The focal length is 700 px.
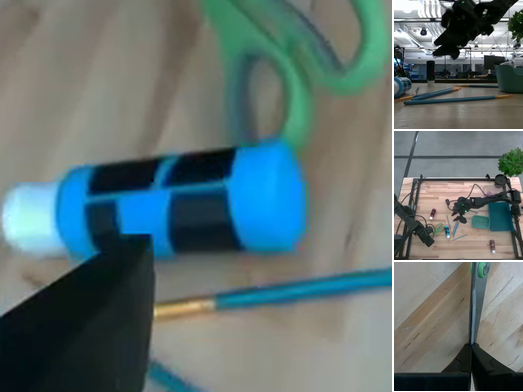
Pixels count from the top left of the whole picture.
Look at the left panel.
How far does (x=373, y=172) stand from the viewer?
0.742 ft

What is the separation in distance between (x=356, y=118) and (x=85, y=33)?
0.14m

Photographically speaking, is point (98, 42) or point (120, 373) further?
point (98, 42)

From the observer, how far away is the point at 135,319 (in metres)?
0.10

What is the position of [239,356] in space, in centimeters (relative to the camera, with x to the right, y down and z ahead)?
(1.4, 4.8, 21.6)

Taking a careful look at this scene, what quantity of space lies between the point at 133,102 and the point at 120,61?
0.03m

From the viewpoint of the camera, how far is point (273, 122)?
253mm

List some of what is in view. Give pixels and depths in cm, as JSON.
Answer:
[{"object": "blue-handled brush", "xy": [380, 280], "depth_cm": 20.7}, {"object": "blue paint tube", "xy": [154, 200], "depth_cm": 21.8}]

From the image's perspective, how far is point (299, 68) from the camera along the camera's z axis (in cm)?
25.5

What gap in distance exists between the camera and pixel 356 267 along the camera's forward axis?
214mm

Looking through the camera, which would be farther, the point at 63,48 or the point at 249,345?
the point at 63,48

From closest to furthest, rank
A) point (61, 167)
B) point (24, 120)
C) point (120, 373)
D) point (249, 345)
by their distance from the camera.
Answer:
1. point (120, 373)
2. point (249, 345)
3. point (61, 167)
4. point (24, 120)

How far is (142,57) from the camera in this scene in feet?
0.97

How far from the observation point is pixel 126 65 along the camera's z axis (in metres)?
0.30

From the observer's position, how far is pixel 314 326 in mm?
211

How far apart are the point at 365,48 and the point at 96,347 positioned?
19.5cm

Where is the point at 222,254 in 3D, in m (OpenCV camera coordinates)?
(0.009, 0.019, 0.235)

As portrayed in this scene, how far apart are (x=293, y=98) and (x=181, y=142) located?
4.6 cm
